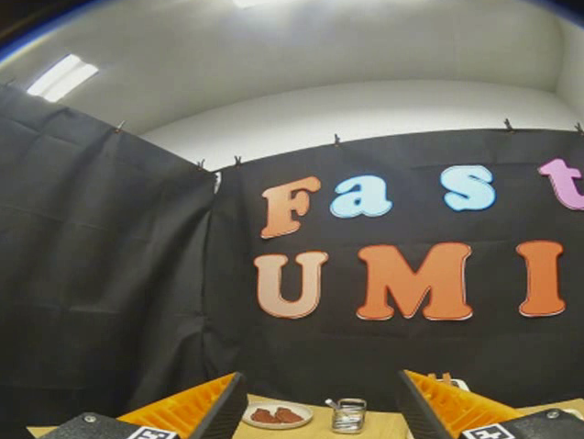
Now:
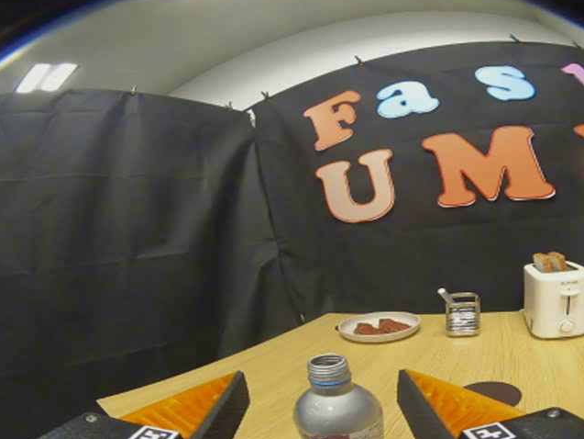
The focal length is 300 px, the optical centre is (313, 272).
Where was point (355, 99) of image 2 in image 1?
[314, 188]
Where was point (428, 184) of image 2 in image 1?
[353, 294]
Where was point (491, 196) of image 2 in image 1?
[408, 313]
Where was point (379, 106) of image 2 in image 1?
[333, 202]
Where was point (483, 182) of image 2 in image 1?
[404, 299]
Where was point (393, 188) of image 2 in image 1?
[320, 292]
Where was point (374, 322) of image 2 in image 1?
[272, 410]
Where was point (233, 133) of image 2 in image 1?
[193, 197]
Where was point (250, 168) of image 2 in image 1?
[198, 239]
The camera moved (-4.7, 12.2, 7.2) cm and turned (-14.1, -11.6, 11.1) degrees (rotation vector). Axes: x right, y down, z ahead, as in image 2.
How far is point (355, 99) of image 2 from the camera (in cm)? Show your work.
Same point in image 1: (314, 188)
Lens distortion: too large to triangulate
Depth ≈ 104.9 cm
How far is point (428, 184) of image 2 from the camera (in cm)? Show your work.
Same point in image 1: (353, 294)
Lens distortion: too large to triangulate
Depth ≈ 95.1 cm
